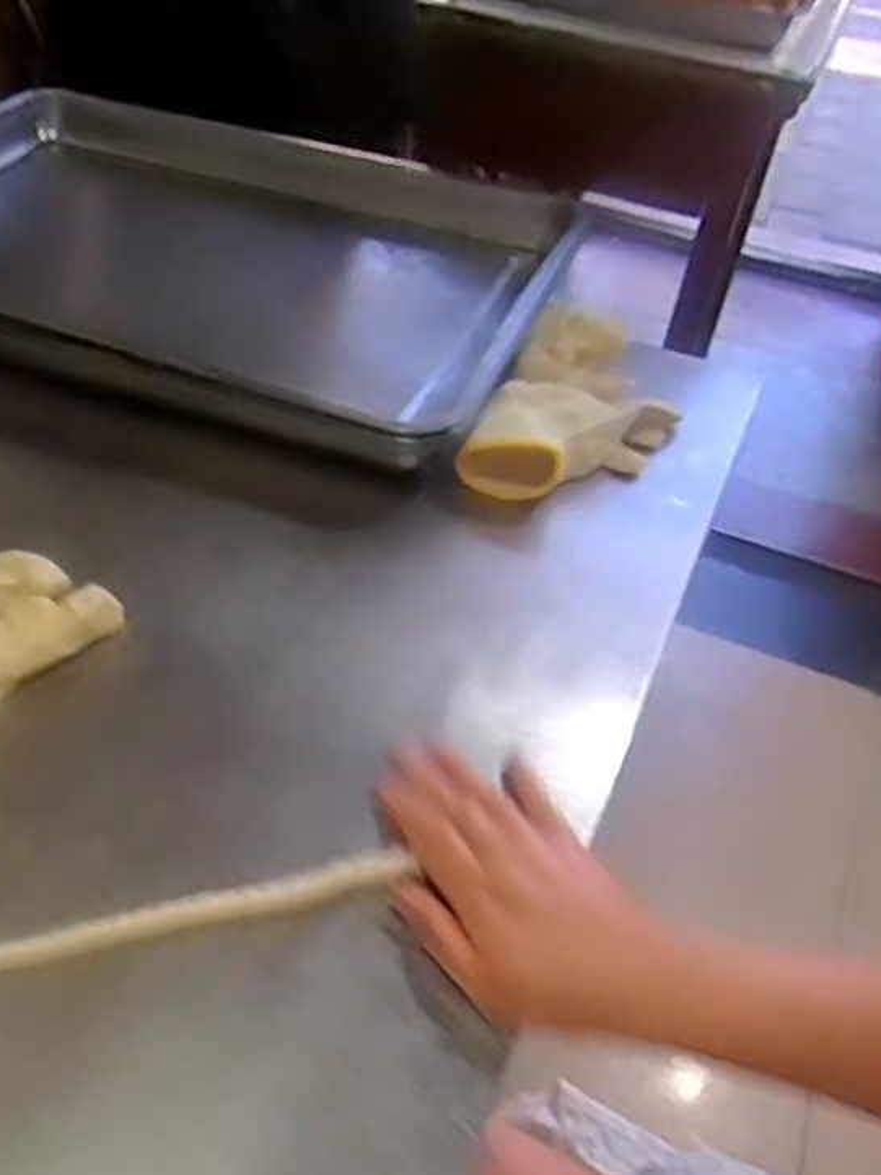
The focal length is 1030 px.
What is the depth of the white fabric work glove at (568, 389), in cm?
72.7
